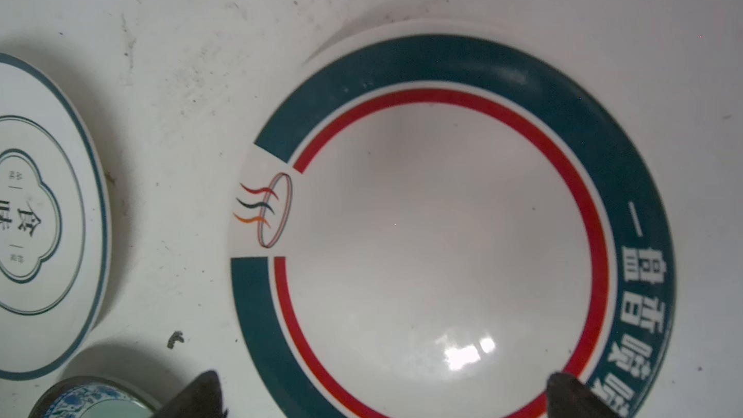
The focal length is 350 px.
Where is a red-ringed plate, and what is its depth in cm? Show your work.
Pixel: (442, 234)
Edges: (230, 282), (673, 251)
Size in pixels = √((673 − 230)² + (282 − 251)²) = 444 px
True size ≈ 18.4 cm
Depth = focal length × true size ÷ size in pixels = 350 × 18.4 ÷ 444 = 14.5 cm
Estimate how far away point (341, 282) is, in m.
0.167
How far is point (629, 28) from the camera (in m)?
0.131
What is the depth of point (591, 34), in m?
0.134
